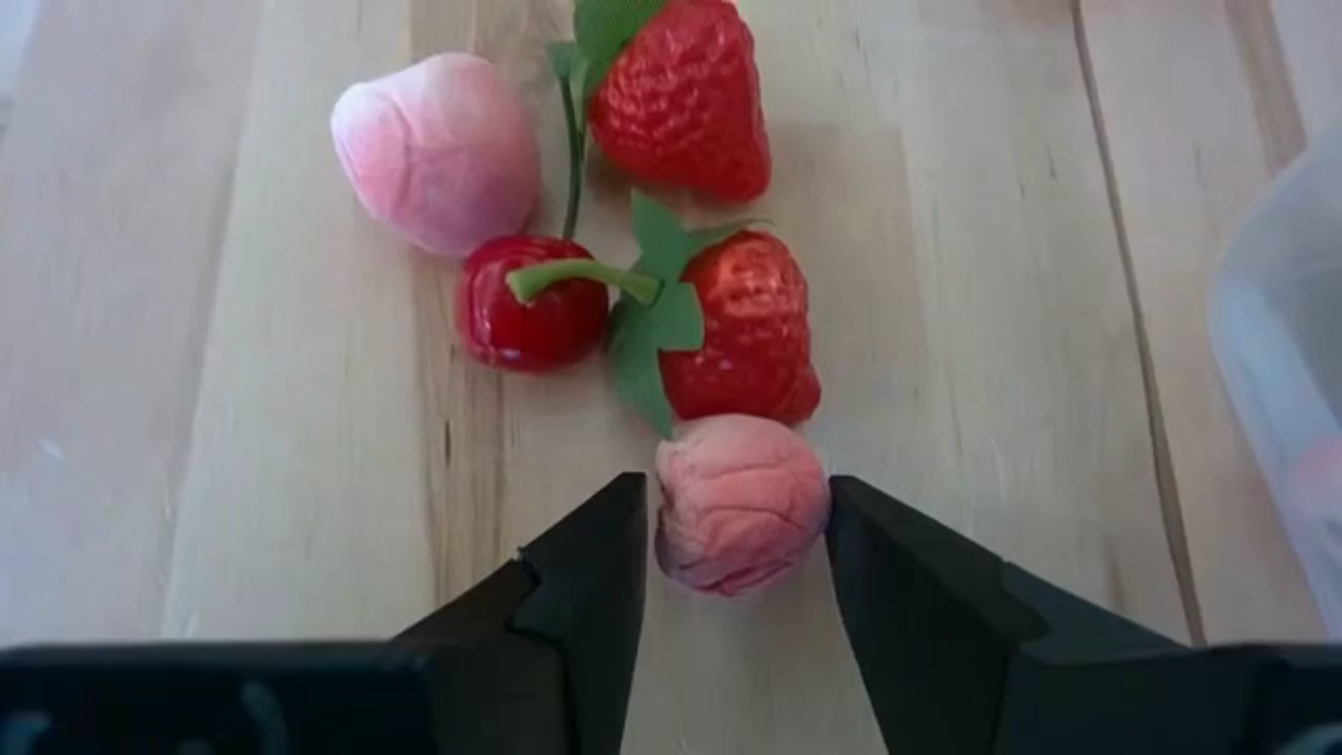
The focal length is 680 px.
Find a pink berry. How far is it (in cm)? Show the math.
Position in the image: (734, 500)
Endpoints: (743, 416), (743, 594)
Span in the image = 594 - 416 = 178 px
True span ≈ 2.6 cm
Depth = focal length × true span / span in the image = 680 × 2.6 / 178 = 9.9 cm
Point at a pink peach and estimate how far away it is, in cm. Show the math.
Position in the image: (437, 152)
Endpoints: (356, 193), (531, 118)
Span in the image = √((531 - 356)² + (193 - 118)²) = 190 px
True span ≈ 3.1 cm
Depth = focal length × true span / span in the image = 680 × 3.1 / 190 = 11.1 cm
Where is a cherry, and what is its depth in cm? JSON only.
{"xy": [529, 313], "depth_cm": 10.3}
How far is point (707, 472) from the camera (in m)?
0.098
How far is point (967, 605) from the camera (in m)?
0.065
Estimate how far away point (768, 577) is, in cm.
9.9
